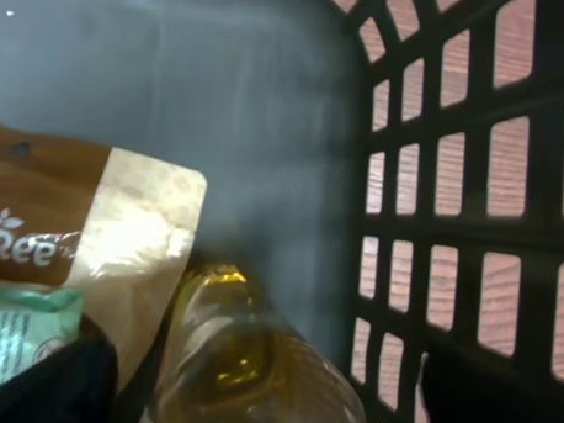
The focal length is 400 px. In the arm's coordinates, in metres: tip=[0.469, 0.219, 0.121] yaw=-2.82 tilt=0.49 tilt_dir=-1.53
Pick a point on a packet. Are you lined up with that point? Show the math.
Packet: at (8, 205)
Going straight down, the gripper lands at: (232, 291)
Error right in the picture ≈ -0.089 m
Error up in the picture ≈ 0.038 m
Picture right, in the arm's axes = (cos(yaw), sin(yaw)) = (cos(-2.82), sin(-2.82)) = (-0.949, -0.316)
Picture up, in the arm's axes = (-sin(yaw), cos(yaw)) = (0.316, -0.949)
Move = error right × picture right + error up × picture up = -0.089 × (-0.949, -0.316) + 0.038 × (0.316, -0.949) = (0.096, -0.008) m
New position = tip + move = (0.469, 0.219) + (0.096, -0.008) = (0.565, 0.211) m
Length of the move = √(0.096² + (-0.008)²) = 0.096 m
Lined up (within 0.02 m)? 0.096 ≥ 0.02, so no
